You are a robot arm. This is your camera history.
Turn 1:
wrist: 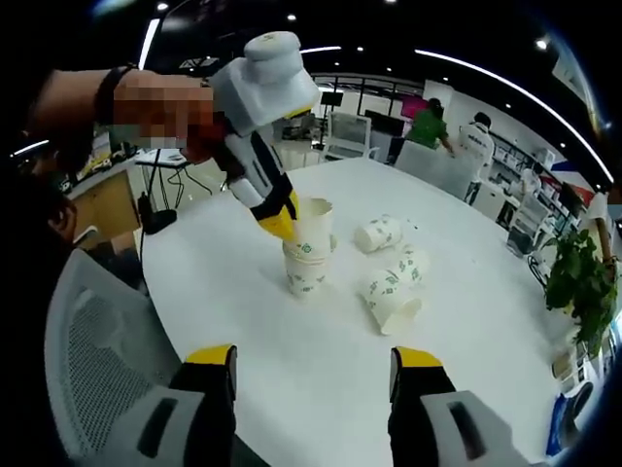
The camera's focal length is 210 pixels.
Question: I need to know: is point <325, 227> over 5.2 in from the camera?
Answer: yes

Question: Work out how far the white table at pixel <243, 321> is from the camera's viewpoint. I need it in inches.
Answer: 11

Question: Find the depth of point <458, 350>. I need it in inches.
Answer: 10

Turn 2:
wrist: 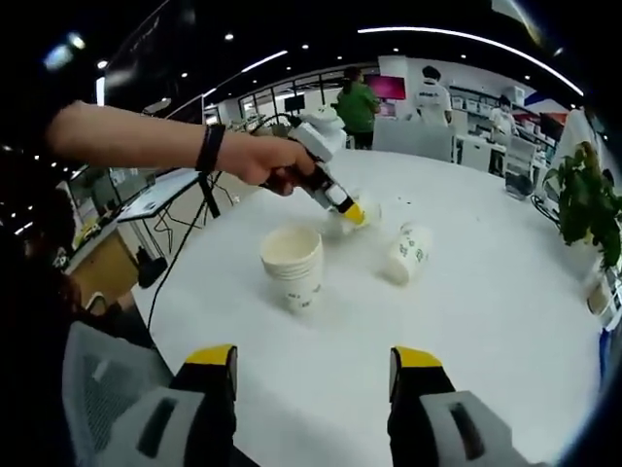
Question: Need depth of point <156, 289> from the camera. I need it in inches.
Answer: 13

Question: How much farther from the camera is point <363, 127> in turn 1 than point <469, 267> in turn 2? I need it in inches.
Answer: 53

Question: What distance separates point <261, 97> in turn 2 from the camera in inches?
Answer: 178

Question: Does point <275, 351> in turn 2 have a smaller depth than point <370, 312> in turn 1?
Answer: yes

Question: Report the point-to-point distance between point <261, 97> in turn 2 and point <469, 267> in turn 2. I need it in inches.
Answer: 248

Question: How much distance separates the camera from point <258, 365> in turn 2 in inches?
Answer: 9

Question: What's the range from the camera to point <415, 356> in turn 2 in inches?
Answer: 3

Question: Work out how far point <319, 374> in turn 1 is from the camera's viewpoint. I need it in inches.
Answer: 9

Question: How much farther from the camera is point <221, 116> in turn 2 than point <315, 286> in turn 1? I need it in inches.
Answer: 168

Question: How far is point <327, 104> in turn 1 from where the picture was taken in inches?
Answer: 129

